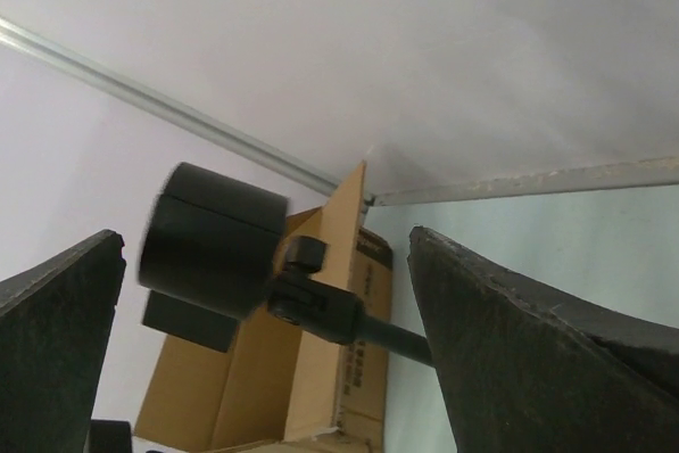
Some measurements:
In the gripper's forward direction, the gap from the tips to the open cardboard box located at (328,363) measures seven centimetres.
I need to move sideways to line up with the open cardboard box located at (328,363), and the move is five centimetres right.
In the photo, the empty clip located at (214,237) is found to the left of the gripper.
